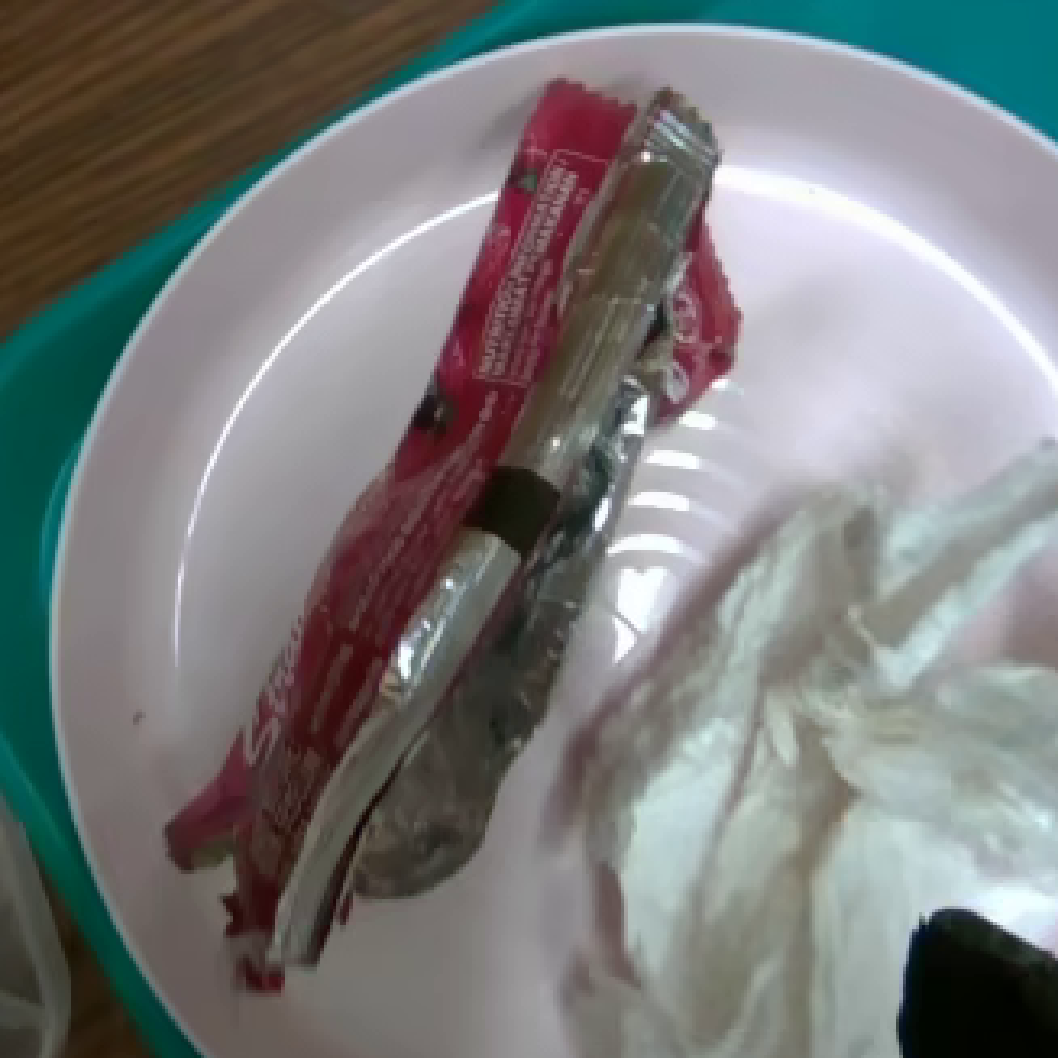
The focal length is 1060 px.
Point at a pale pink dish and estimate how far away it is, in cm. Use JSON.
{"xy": [975, 315], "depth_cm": 17.0}
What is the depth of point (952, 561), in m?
0.125
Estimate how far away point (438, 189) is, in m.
0.174
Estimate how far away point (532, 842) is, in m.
0.177
